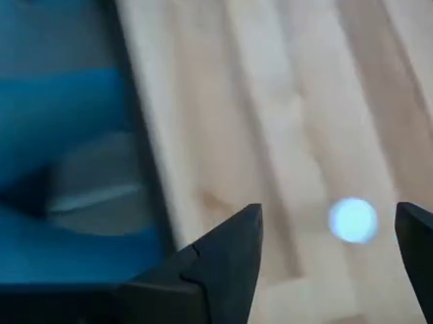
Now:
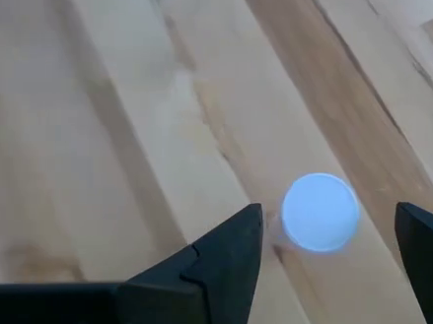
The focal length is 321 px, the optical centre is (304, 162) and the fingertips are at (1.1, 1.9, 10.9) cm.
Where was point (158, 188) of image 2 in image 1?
[274, 172]
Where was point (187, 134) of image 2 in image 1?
[295, 141]
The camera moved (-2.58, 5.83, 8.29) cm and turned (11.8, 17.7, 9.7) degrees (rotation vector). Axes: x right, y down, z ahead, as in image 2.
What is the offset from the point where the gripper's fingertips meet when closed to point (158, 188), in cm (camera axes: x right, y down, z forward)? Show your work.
Same point in image 1: (274, 172)
Lens distortion: small
With the camera's turn undone = (274, 172) rotated by (-11.8, -17.7, -9.7) degrees = (173, 258)
Shift in y = 258 − 188 = 70 px
Pixels from centre = 258 − 162 = 96 px
Depth = (focal length × move down − pixels from centre × move ahead) / shift = (321 × 5.83 − 96 × 8.29) / 70 = (1871.43 − 795.84) / 70 = 1075.59 / 70 = 15.4 cm
Right of the camera = (x − centre x) × depth / focal length = (158 − 304) × 15.4 / 321 = -7.0 cm
Down from the camera = (y − centre y) × depth / focal length = (188 − 162) × 15.4 / 321 = 1.2 cm
Offset = (right, down, depth) − fingertips = (-7.0, 1.2, 15.4) − (1.1, 1.9, 10.9) = (-8.1, -0.7, 4.5) cm
Would the fingertips close on that exact spot? no
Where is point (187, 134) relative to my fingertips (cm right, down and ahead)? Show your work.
Same point in image 1: (295, 141)
Lens distortion: small
With the camera's turn undone = (295, 141) rotated by (-11.8, -17.7, -9.7) degrees = (193, 219)
Shift in y = 219 − 134 = 85 px
Pixels from centre = 219 − 162 = 57 px
Depth = (focal length × move down − pixels from centre × move ahead) / shift = (321 × 5.83 − 57 × 8.29) / 85 = (1871.43 − 472.53) / 85 = 1398.9 / 85 = 16.5 cm
Right of the camera = (x − centre x) × depth / focal length = (187 − 304) × 16.5 / 321 = -6.0 cm
Down from the camera = (y − centre y) × depth / focal length = (134 − 162) × 16.5 / 321 = -1.4 cm
Offset = (right, down, depth) − fingertips = (-6.0, -1.4, 16.5) − (1.1, 1.9, 10.9) = (-7.1, -3.3, 5.6) cm
Would the fingertips close on that exact spot? no
